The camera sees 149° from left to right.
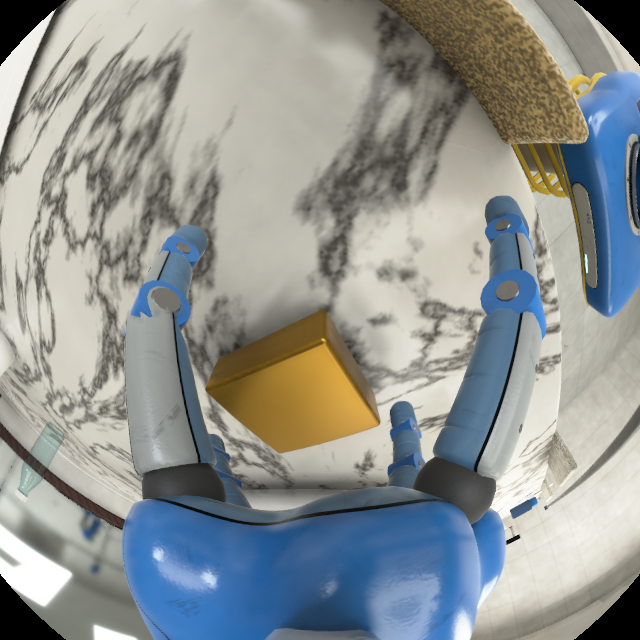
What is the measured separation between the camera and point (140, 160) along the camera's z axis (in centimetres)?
10.8

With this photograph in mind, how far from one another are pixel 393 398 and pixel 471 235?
0.517 ft

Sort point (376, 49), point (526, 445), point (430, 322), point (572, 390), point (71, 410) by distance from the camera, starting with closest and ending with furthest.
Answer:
point (376, 49) → point (430, 322) → point (71, 410) → point (526, 445) → point (572, 390)

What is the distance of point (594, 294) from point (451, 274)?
0.305 meters

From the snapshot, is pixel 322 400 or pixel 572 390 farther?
pixel 572 390

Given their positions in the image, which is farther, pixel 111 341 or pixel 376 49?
pixel 111 341

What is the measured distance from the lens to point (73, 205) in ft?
0.372

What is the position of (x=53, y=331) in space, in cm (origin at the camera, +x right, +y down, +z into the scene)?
(-33.1, 1.4, 17.6)

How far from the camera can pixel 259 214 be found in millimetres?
135

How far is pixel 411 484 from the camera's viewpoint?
93 millimetres

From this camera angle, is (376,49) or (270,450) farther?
(270,450)

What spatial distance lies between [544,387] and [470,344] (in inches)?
8.00

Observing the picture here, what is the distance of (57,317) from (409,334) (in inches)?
14.57

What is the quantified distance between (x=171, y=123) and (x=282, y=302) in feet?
0.479

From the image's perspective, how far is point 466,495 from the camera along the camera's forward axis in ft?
0.104

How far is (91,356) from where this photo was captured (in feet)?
0.634

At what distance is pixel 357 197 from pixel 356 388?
4.72 inches

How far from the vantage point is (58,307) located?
0.525 ft

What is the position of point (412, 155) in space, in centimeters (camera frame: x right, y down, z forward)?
(5.5, -9.8, 11.6)

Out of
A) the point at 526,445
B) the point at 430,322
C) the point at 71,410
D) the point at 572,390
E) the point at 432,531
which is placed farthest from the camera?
the point at 572,390

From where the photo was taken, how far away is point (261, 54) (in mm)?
80

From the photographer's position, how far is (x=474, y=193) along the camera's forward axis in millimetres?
125

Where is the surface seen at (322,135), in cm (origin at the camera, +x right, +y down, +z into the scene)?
(0.1, -10.4, 11.2)
